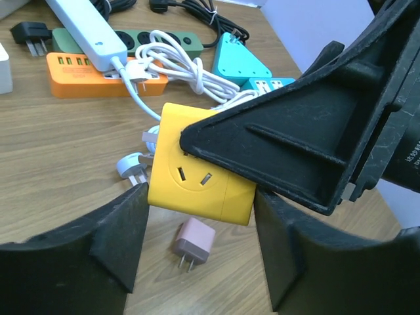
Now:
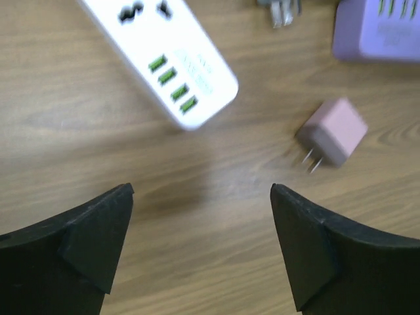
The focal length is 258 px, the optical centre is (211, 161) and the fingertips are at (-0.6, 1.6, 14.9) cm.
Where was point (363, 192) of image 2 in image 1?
[237, 273]
